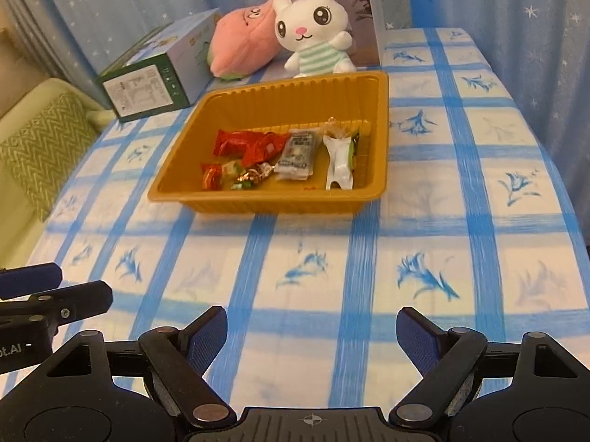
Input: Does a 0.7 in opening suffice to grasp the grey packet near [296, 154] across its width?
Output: No.
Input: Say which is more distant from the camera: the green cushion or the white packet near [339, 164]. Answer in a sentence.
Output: Checking the green cushion against the white packet near [339, 164], the farther from the camera turns out to be the green cushion.
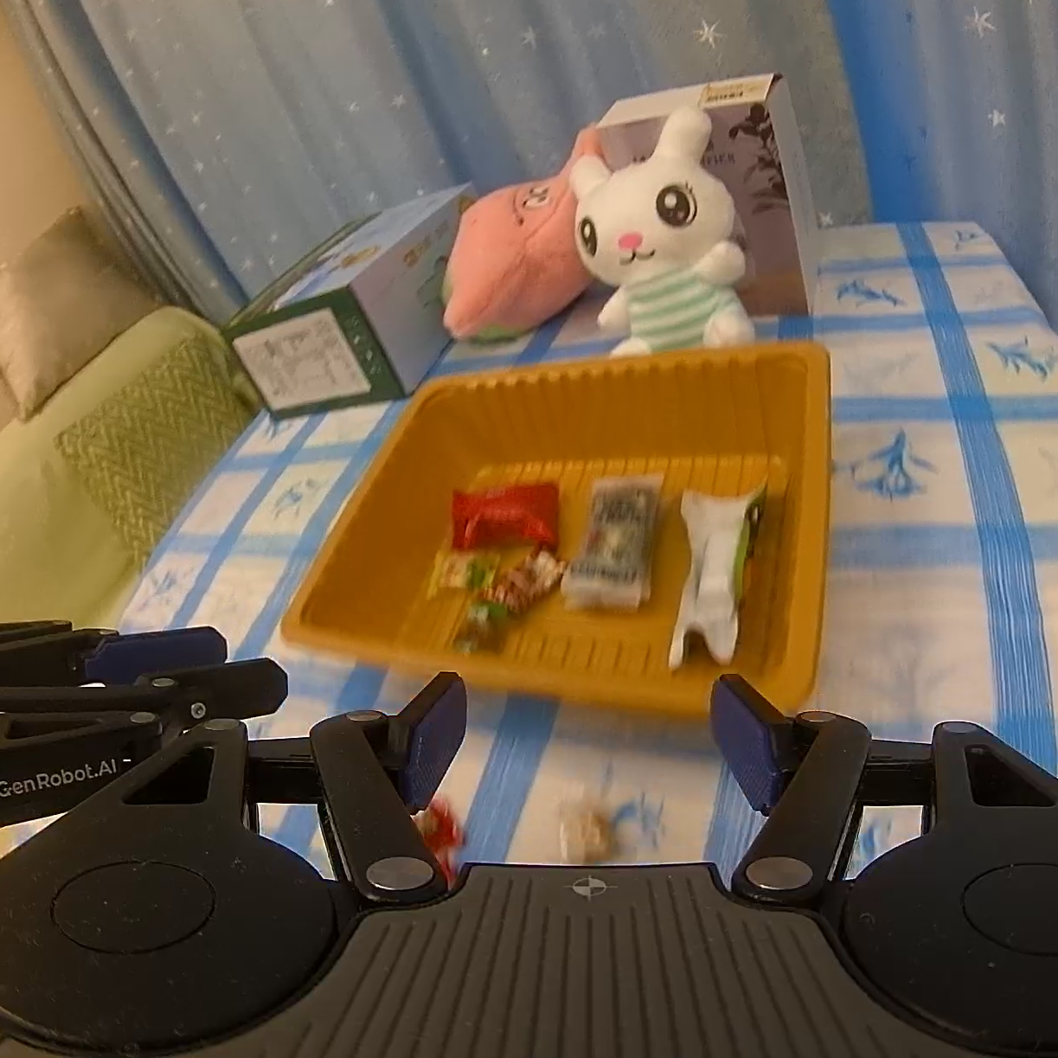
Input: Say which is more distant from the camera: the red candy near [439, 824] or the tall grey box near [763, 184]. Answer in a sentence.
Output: Checking the red candy near [439, 824] against the tall grey box near [763, 184], the farther from the camera turns out to be the tall grey box.
